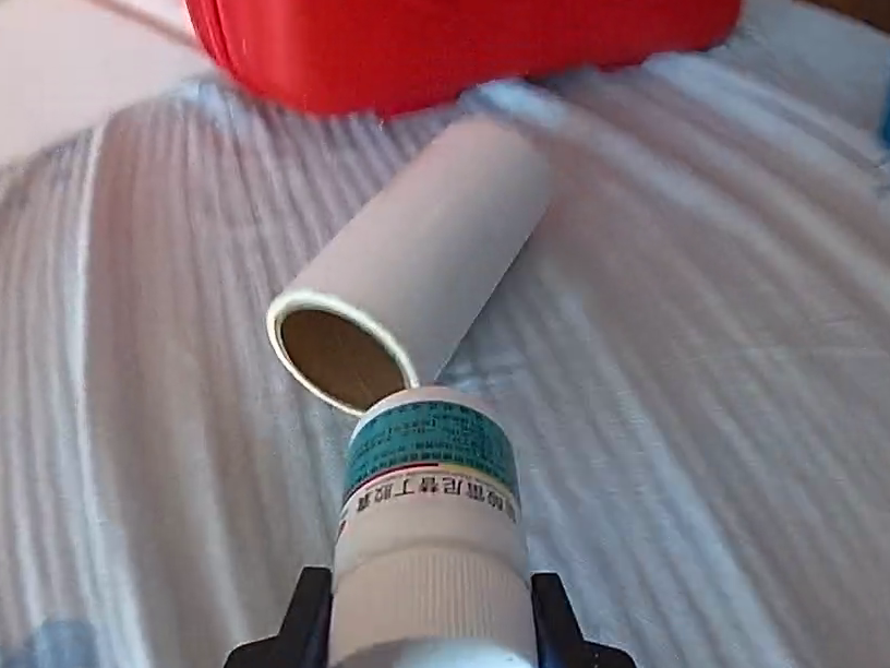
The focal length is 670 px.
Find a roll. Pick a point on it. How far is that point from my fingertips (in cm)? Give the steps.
Where the fingertips would meet: at (420, 594), depth: about 13.1 cm
Roll: at (373, 319), depth: about 15.7 cm
Ahead = object depth - fingertip depth = 15.7 - 13.1 = 2.6 cm
Right of the fingertips: about -1.1 cm
Down from the fingertips: about -5.8 cm
Straight-line distance = sqrt(ahead^2 + right^2 + down^2) = sqrt(2.6^2 + (-1.1)^2 + (-5.8)^2) = 6.5 cm
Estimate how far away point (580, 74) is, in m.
0.32
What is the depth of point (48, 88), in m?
0.29
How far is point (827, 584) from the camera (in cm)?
14.5
